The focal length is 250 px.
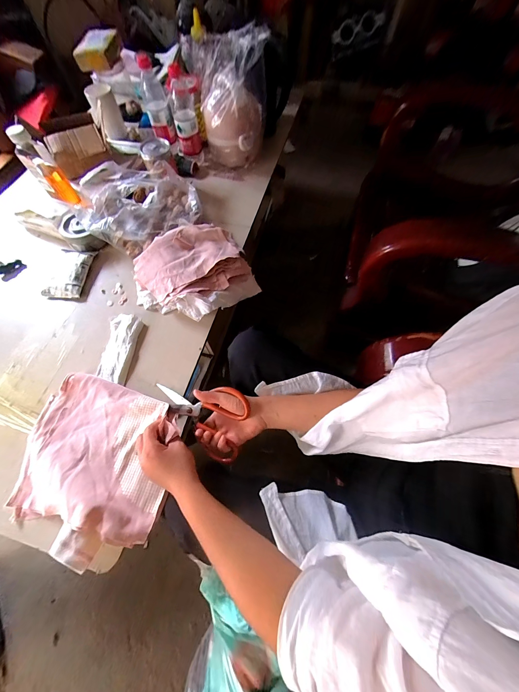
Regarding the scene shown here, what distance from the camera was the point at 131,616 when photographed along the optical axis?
697 mm

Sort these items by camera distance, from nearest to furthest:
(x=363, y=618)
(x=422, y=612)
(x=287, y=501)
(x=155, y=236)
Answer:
(x=422, y=612)
(x=363, y=618)
(x=287, y=501)
(x=155, y=236)

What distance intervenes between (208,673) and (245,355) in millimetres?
705

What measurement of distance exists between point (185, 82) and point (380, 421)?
962 millimetres

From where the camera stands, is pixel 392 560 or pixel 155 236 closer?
pixel 392 560

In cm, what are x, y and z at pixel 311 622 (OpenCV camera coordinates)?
(5.1, 26.8, 24.3)

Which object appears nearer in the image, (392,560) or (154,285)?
(392,560)

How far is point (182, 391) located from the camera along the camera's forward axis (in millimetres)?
527

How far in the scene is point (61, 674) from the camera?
659 mm

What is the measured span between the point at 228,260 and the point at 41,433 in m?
0.51

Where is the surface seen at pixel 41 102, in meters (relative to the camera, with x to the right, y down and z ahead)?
(-0.869, -0.969, 0.998)

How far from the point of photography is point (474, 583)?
19.0cm

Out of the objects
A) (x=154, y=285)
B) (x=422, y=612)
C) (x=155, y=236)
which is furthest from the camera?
(x=155, y=236)

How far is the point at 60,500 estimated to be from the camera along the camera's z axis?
404 mm

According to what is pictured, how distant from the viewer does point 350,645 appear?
0.21 meters

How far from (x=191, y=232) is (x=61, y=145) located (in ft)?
1.47

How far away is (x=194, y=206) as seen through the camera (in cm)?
67.8

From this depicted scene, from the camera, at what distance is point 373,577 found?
22.8 cm

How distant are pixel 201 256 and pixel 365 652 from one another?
64.5 centimetres

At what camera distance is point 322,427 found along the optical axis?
416 millimetres

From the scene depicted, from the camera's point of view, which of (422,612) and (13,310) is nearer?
(422,612)

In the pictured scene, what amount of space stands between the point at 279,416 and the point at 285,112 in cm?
105.1

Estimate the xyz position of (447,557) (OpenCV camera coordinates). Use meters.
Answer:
(0.163, 0.184, 0.218)
